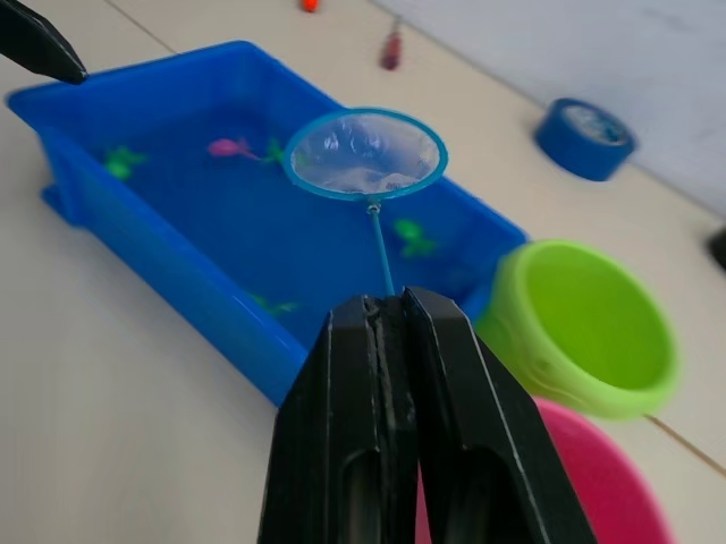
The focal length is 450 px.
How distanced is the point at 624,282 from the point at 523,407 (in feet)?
0.93

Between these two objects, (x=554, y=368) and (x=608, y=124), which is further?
(x=608, y=124)

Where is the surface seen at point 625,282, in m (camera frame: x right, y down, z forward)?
(0.178, 0.009, 0.298)

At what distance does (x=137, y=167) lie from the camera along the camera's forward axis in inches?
13.35

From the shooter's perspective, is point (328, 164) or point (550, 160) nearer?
point (328, 164)

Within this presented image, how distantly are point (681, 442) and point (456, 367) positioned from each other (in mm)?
387

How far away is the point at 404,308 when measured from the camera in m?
0.08

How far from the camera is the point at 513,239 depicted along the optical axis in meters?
0.33

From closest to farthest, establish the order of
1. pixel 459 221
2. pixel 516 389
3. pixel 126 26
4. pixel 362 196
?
pixel 516 389 < pixel 362 196 < pixel 459 221 < pixel 126 26

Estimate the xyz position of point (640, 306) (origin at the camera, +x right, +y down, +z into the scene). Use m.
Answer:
(0.185, 0.025, 0.292)

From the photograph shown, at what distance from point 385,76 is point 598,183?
1.047ft

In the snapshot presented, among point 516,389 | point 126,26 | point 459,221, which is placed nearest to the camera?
point 516,389

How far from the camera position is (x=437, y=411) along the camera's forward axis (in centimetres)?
6.2

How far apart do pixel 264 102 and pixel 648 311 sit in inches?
13.88

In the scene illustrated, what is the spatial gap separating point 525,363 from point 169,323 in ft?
0.73

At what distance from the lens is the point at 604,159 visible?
1.883 ft

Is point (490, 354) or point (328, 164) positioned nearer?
point (490, 354)

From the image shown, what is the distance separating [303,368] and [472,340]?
27 mm

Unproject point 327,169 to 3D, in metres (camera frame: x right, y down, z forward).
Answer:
(-0.018, -0.051, 0.230)

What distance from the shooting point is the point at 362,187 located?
8.68 inches

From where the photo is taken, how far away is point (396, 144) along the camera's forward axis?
23.2 cm

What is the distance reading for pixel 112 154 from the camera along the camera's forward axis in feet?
1.10

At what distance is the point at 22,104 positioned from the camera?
0.888 ft
